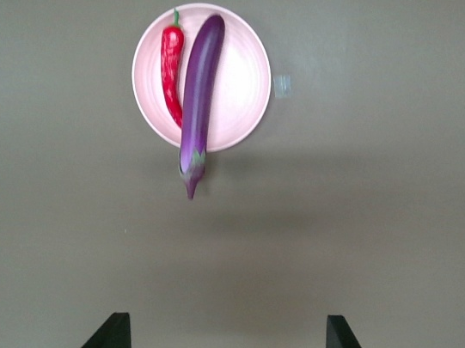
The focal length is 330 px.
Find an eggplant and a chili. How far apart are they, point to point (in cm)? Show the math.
Eggplant: at (201, 80), depth: about 44.7 cm
Chili: at (172, 68), depth: about 46.4 cm
Offset in the image plane: about 4.9 cm
Depth offset = 46.4 - 44.7 = 1.7 cm
Straight-line distance = sqrt(offset in the image plane^2 + depth offset^2) = sqrt(4.9^2 + 1.7^2) = 5.2 cm
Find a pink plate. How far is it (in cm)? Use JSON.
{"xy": [244, 88], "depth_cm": 48.5}
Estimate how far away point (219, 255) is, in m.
0.564
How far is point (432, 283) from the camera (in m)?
0.553
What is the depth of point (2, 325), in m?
0.634
